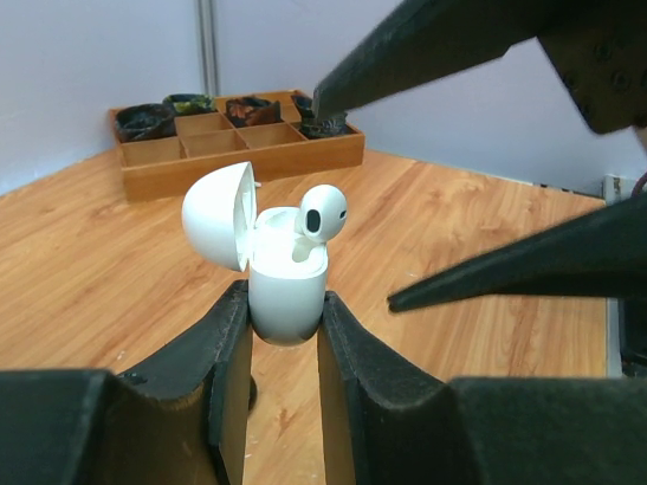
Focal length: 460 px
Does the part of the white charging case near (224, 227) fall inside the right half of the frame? no
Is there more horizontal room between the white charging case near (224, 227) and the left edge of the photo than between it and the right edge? no
